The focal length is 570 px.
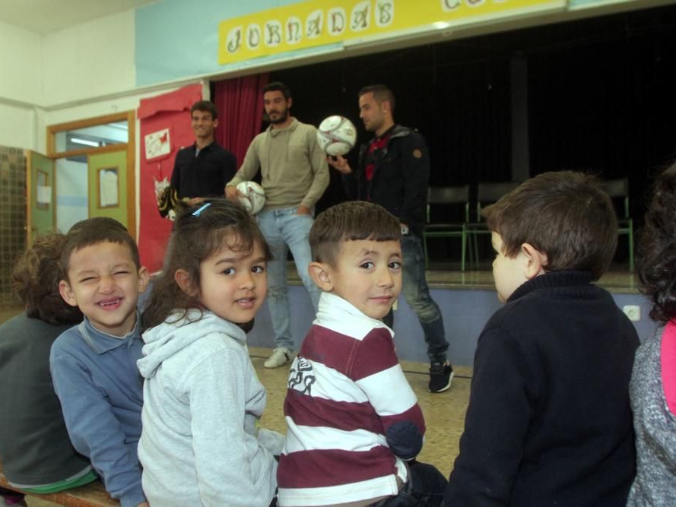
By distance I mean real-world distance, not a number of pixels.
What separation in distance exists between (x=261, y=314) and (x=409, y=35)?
224 centimetres

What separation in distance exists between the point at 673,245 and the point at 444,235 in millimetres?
5206

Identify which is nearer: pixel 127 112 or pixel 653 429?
pixel 653 429

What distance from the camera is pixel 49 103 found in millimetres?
6282

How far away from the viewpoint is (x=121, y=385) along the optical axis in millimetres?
1227

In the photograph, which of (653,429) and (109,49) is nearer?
(653,429)

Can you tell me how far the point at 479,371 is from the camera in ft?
2.86

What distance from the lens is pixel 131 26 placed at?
5513mm

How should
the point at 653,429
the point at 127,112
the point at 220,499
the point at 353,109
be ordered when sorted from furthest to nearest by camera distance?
the point at 353,109 > the point at 127,112 > the point at 220,499 > the point at 653,429

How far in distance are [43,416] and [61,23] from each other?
234 inches

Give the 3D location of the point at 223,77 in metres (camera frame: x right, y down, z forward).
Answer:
(-1.02, -1.57, 5.05)

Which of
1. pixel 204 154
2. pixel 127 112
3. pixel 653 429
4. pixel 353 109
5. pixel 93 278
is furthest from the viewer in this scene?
pixel 353 109

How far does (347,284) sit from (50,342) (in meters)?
0.73

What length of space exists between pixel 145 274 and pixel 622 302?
266 centimetres

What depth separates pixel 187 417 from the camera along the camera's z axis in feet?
3.25

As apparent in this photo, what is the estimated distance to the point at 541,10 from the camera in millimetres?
3601

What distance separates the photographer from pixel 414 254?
2.67 meters

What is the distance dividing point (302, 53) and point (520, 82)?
10.4 ft

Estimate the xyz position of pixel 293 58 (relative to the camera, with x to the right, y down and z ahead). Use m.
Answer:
(-0.35, -1.56, 4.57)

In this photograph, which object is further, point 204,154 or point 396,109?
point 396,109

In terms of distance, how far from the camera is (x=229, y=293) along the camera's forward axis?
3.54 feet

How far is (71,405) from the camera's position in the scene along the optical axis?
1144 mm

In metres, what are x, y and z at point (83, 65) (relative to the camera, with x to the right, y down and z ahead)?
(-2.68, -1.98, 5.95)
